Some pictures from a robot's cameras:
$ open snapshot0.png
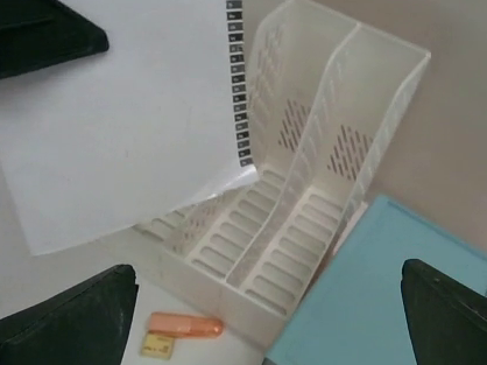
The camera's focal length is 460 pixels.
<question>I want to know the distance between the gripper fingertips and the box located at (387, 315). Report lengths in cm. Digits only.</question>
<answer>30.7</answer>
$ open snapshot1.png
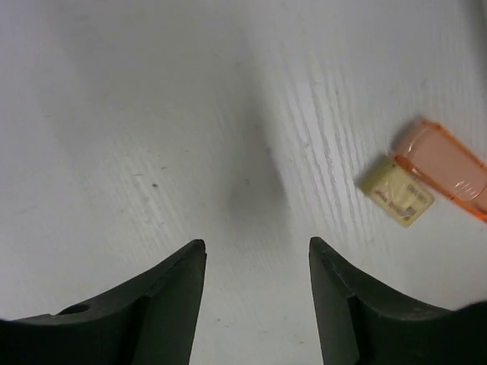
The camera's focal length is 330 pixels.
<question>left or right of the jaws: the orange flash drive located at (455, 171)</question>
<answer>right</answer>
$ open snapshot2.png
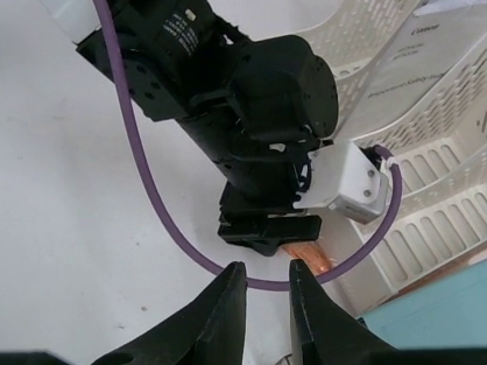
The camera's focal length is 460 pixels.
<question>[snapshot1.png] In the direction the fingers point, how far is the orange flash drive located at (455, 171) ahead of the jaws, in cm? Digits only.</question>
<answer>3.9</answer>
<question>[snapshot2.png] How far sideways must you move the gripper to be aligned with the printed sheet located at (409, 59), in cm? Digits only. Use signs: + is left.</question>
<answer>-11.3</answer>
